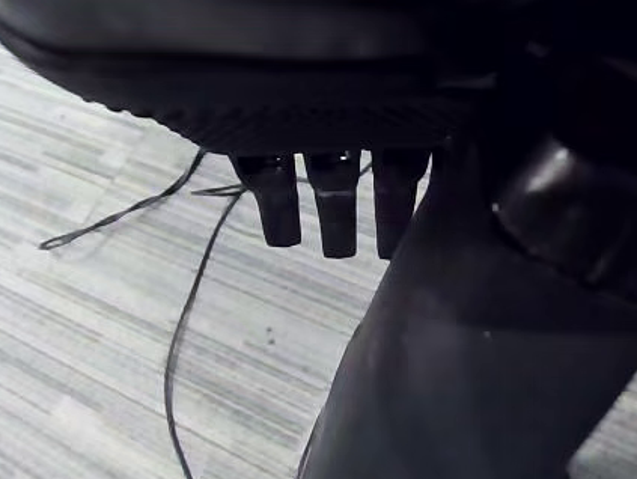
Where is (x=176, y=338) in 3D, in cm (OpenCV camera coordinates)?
(-21.2, 15.2, 71.8)

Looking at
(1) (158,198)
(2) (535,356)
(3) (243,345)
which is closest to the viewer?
(2) (535,356)

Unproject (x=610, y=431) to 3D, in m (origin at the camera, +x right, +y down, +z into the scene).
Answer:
(0.333, 0.219, 0.465)

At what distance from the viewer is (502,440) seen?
0.072 m

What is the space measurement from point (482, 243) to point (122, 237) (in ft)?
2.767

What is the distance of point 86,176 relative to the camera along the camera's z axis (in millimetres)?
904

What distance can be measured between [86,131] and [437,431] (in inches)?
39.71

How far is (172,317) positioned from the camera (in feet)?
2.417

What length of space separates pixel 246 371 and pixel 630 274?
647 mm

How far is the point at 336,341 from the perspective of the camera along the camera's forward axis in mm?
646

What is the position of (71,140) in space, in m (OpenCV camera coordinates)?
(-0.465, -0.186, 0.953)

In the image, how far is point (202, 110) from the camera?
2.88 inches

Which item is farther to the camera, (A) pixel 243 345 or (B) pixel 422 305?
(A) pixel 243 345

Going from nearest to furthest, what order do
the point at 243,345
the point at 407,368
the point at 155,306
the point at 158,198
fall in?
the point at 407,368 → the point at 243,345 → the point at 155,306 → the point at 158,198

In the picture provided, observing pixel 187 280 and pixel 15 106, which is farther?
pixel 15 106

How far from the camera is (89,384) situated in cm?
72.3

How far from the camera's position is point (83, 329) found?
0.768 metres

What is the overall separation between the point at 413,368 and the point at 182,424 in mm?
652

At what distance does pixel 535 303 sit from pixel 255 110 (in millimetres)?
51

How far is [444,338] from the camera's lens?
2.80 inches

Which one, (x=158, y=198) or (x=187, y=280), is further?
(x=158, y=198)

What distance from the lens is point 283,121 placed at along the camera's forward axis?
7.8 centimetres

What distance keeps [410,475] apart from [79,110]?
104.7 cm
